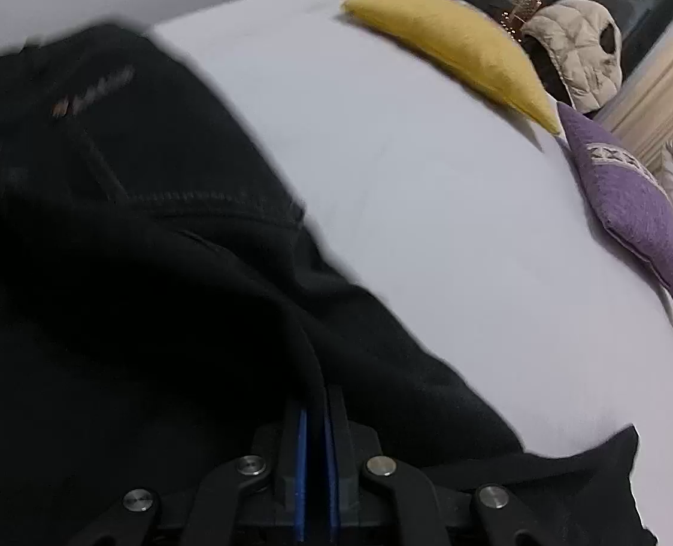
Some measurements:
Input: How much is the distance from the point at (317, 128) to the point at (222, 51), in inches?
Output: 7.6 inches
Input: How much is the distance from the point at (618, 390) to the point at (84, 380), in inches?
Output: 23.5 inches
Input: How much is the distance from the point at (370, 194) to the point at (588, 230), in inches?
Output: 20.4 inches
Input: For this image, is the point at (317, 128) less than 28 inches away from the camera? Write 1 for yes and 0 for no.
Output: 1
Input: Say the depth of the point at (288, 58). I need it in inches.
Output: 18.1 inches
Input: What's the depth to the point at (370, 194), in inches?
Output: 14.3 inches
